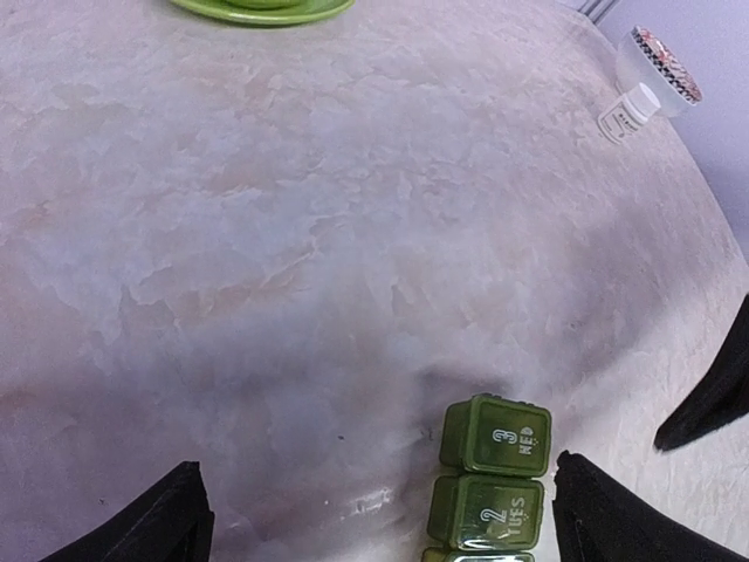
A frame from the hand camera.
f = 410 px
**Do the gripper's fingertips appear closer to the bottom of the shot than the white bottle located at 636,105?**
yes

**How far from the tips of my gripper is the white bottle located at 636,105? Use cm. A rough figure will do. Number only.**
36

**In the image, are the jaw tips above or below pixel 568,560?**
above

